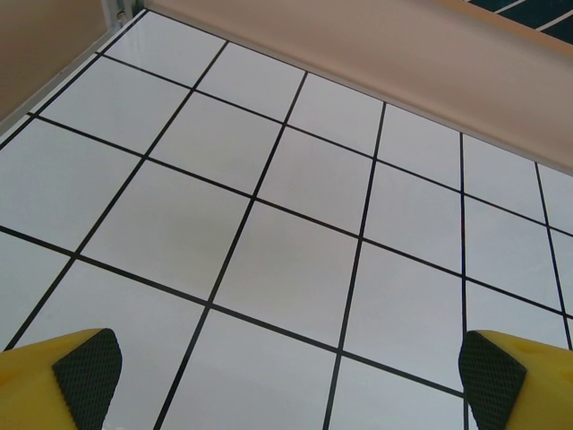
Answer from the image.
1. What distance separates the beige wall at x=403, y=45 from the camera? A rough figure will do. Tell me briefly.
Estimated at 41 cm.
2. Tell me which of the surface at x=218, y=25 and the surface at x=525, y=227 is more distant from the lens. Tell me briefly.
the surface at x=218, y=25
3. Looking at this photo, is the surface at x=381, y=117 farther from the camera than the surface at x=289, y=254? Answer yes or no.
Yes.
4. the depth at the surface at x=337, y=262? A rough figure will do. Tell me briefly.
I'd say 29 cm.
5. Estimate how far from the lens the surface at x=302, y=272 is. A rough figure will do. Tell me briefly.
Looks like 28 cm.
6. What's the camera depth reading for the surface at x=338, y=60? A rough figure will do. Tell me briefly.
44 cm.
